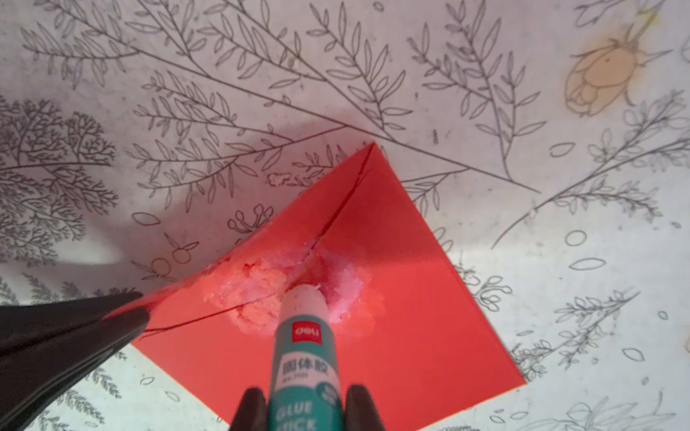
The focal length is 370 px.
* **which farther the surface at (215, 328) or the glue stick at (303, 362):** the surface at (215, 328)
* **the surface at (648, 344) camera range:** 16 cm
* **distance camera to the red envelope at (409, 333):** 15 cm
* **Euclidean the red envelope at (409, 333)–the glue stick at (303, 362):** 7 cm
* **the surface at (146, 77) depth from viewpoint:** 10 cm
